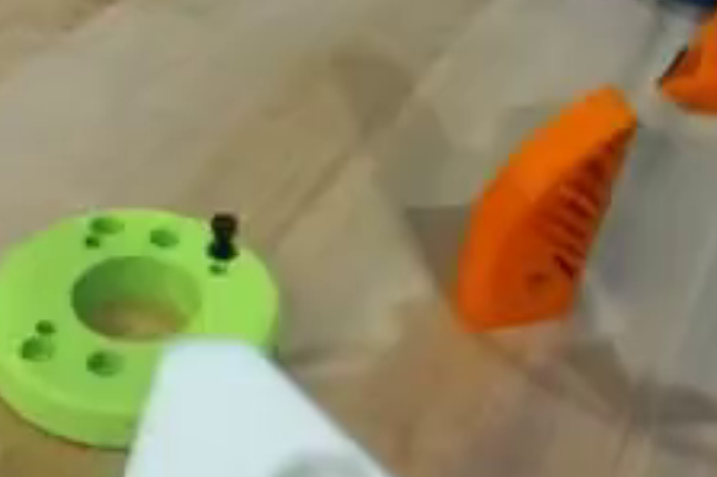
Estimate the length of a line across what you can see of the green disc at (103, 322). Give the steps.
Actual span: about 7.5 cm
Edges: (1, 392), (205, 254)
Span in the image = sqrt((205 - 1)^2 + (392 - 254)^2) = 246 px
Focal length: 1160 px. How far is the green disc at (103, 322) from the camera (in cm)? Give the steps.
Depth = focal length * actual span / span in the image = 1160 * 7.5 / 246 = 35.4 cm
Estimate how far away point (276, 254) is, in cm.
41.1
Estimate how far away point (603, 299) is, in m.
0.43
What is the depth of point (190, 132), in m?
0.46
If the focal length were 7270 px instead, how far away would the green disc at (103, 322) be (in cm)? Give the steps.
Depth = focal length * actual span / span in the image = 7270 * 7.5 / 246 = 221.6 cm
